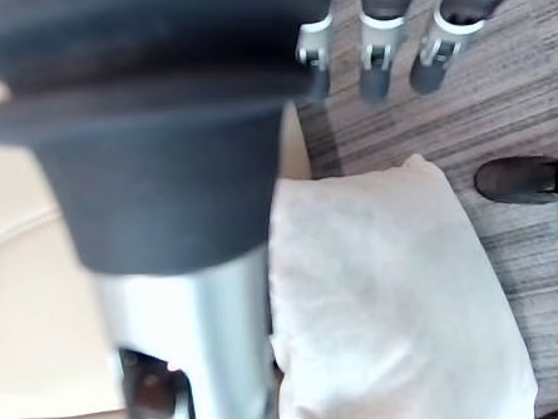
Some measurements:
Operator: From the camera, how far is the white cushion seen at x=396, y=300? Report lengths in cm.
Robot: 30.2cm
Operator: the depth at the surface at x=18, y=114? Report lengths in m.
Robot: 0.061m
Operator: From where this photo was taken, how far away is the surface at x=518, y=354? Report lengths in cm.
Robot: 43.7cm
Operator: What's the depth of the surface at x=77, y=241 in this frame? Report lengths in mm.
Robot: 80mm
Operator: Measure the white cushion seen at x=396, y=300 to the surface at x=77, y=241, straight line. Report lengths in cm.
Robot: 26.9cm
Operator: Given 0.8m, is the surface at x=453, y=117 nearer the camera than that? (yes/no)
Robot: yes
